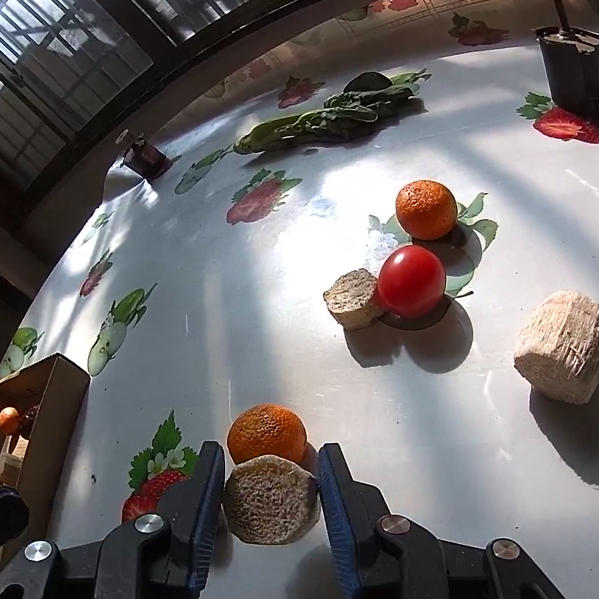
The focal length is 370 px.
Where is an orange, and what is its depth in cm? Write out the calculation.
Location: (267, 433)
Edge pixels: (228, 433), (307, 434)
Span in pixels = √((307 - 228)² + (434 - 433)²) = 79 px
Physical span ≈ 3.1 cm
Depth = focal length × physical span / span in pixels = 370 × 3.1 / 79 = 14.5 cm
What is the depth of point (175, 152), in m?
0.576
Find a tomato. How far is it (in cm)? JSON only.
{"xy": [411, 280], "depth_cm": 14.3}
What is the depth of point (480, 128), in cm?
19.8
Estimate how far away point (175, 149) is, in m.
0.577
